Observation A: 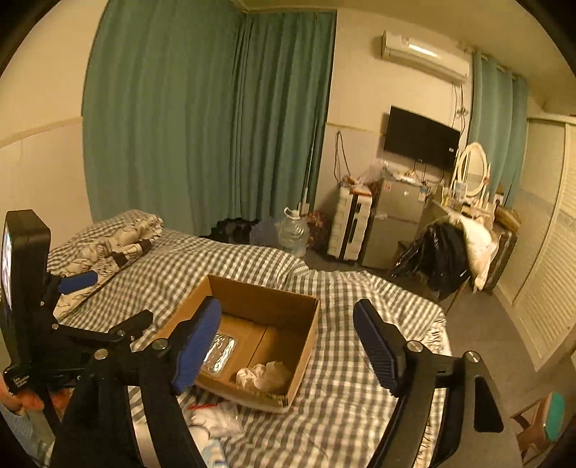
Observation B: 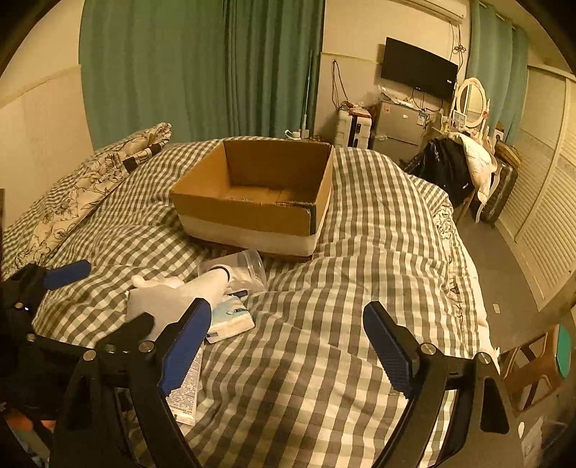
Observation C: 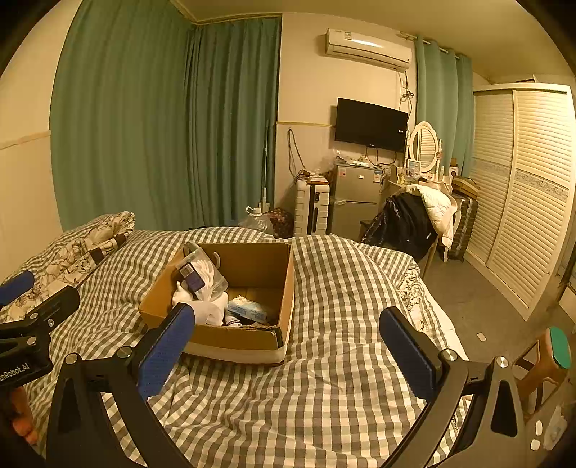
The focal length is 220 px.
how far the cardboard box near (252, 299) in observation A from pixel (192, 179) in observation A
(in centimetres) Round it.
about 151 centimetres
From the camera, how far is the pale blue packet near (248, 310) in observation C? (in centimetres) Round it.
about 35 centimetres
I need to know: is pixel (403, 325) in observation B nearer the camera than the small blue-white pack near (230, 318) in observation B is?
yes
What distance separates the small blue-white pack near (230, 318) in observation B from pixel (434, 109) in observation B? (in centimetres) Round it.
about 236 centimetres
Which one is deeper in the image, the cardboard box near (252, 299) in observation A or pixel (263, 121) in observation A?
pixel (263, 121) in observation A
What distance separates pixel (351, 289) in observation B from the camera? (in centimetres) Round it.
about 24 centimetres
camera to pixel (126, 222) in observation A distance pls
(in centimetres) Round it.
about 60 centimetres
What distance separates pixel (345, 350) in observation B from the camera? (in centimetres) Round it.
about 18 centimetres
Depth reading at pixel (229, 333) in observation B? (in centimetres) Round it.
about 21 centimetres
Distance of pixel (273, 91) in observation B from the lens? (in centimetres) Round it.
about 182 centimetres
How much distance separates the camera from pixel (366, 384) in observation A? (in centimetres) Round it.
about 29 centimetres
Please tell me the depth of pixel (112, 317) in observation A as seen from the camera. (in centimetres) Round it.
about 38 centimetres
